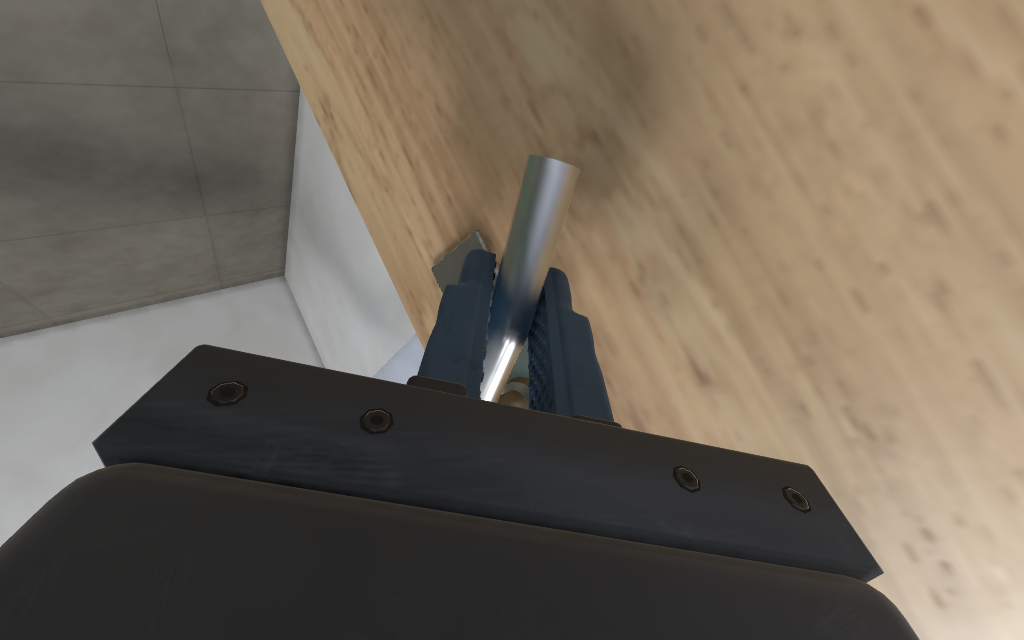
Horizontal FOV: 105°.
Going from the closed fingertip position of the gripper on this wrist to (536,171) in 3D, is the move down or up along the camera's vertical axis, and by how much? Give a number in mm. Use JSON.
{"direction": "up", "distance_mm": 28}

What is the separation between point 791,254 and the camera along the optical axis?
133 millimetres

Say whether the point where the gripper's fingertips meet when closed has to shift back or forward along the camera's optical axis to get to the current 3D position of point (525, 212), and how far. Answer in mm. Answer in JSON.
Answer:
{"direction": "back", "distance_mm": 34}

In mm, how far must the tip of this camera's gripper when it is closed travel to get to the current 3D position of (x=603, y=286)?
46

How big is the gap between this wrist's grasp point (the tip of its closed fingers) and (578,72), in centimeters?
9.1

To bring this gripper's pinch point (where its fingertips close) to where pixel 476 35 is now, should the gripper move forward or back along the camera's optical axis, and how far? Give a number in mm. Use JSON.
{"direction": "forward", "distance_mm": 33}

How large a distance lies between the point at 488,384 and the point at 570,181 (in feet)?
0.235

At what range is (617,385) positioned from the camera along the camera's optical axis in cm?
17.9

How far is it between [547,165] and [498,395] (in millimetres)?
80

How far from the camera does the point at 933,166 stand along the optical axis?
4.36 inches

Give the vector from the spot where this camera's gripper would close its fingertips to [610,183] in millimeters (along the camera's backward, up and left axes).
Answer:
(-11, 42, -41)

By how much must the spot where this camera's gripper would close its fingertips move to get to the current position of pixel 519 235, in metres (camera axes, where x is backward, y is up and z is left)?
(0.032, 0.011, -0.002)

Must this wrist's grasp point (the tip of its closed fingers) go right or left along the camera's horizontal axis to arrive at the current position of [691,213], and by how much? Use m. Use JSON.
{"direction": "right", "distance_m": 0.067}

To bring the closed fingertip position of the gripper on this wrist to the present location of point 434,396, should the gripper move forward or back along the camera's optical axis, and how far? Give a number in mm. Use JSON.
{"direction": "back", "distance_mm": 87}

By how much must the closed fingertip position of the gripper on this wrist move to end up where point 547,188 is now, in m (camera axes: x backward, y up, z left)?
(0.038, 0.023, -0.010)

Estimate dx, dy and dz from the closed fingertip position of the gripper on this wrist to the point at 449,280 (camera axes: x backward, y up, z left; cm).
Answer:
(-6.7, 0.7, 3.5)

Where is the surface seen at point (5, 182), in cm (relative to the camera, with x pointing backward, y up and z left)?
(-102.4, 35.8, 131.8)

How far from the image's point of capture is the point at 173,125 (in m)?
1.091

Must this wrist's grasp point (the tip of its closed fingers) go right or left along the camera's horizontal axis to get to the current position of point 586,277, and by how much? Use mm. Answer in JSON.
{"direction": "right", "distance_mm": 33}
